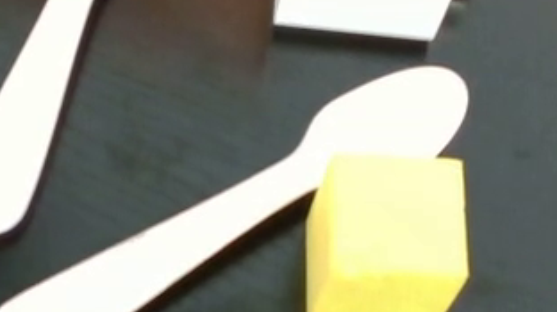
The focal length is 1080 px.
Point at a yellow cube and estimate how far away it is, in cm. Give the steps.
Position in the image: (390, 268)
Endpoints: (307, 245), (466, 245)
Size in pixels = 466 - 307 = 159 px
Actual size ≈ 4.4 cm
Depth = focal length * actual size / size in pixels = 1080 * 4.4 / 159 = 29.9 cm
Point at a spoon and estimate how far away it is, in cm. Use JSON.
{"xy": [406, 113], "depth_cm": 33.5}
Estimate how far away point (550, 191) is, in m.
0.33
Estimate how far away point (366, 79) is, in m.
0.34
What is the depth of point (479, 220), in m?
0.32
